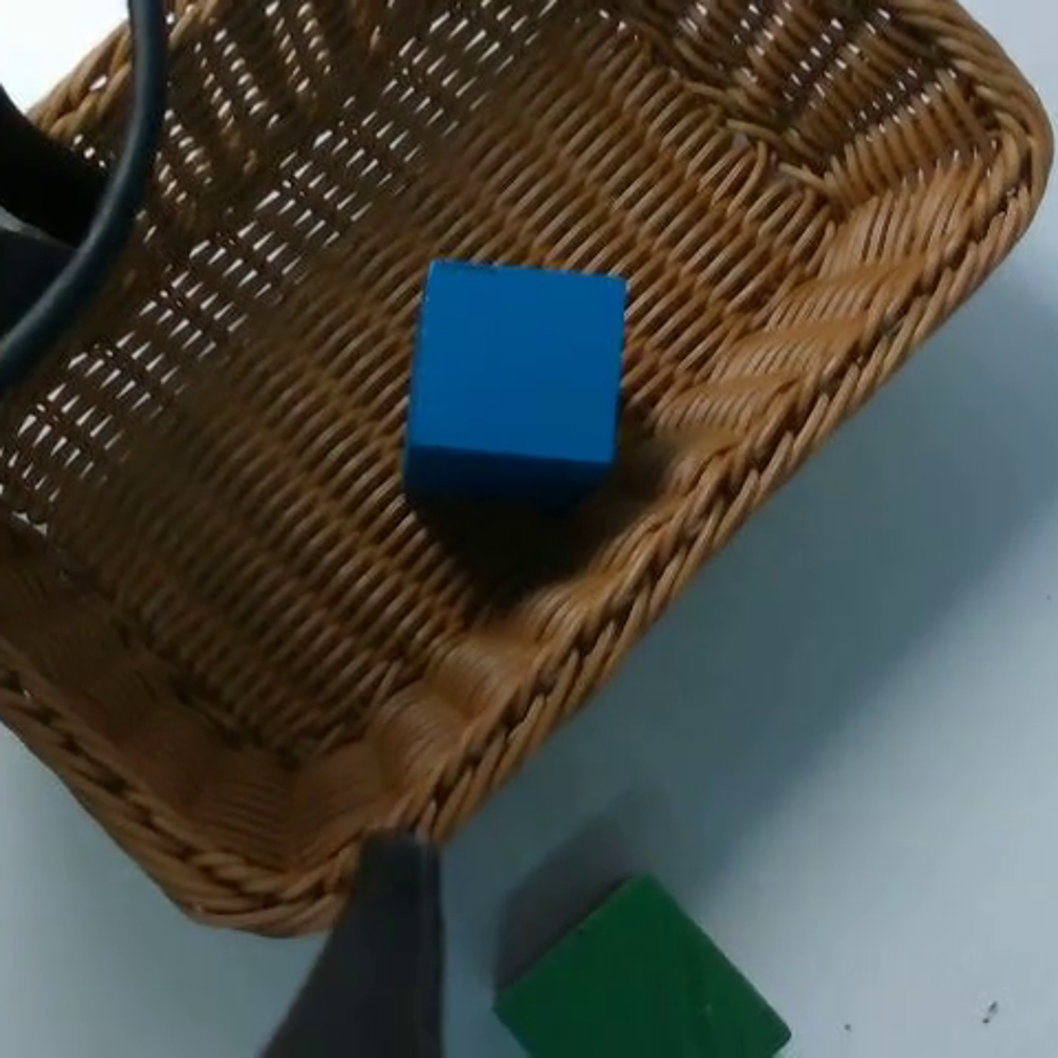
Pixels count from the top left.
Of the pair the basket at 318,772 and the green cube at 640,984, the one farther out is the basket.
